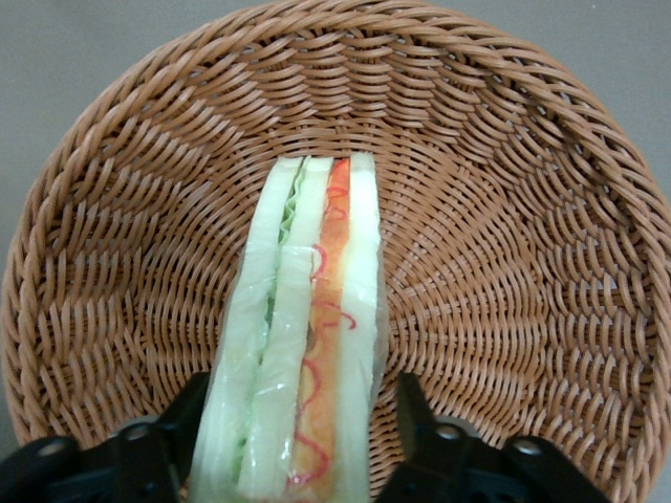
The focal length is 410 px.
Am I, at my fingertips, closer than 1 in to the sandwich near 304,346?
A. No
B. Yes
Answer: A. No
